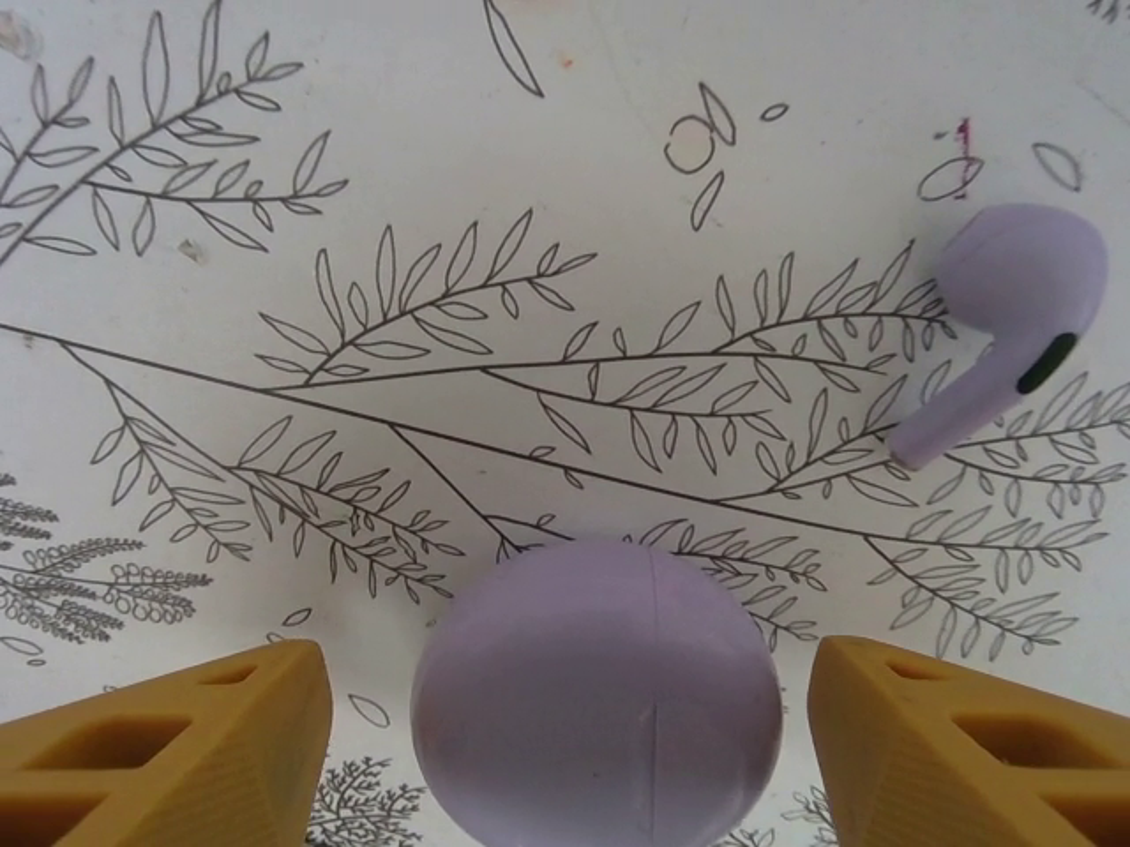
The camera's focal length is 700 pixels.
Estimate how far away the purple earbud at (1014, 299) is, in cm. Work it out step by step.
Physical size: about 2.6 cm
Edges: (979, 429), (1041, 204)
Size in pixels = sqrt((1041 - 979)^2 + (429 - 204)^2) = 233 px
Distance from the camera = focal length * physical size / size in pixels = 700 * 2.6 / 233 = 7.8 cm
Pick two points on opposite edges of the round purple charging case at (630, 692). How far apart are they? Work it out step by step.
Physical size: about 4.1 cm
Edges: (412, 692), (779, 692)
Size in pixels = 779 - 412 = 367 px
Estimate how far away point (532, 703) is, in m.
0.070
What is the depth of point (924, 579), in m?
0.099
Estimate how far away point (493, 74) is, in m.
0.077
